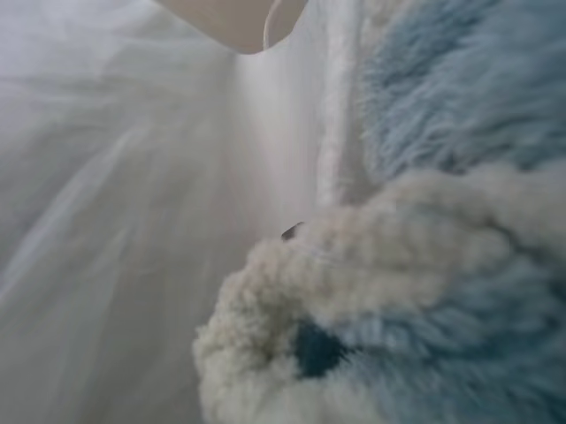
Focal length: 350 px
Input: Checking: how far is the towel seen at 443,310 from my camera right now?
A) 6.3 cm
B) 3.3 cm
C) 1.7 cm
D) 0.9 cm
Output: A
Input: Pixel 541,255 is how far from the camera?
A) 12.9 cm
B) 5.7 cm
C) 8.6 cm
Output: B
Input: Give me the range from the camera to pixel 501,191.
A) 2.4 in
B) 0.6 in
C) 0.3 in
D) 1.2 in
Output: A
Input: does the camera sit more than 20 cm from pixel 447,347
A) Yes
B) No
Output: B
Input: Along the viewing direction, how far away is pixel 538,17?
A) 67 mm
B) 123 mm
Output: A
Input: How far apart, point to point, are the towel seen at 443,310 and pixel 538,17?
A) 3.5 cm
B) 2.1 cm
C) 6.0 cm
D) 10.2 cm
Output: C
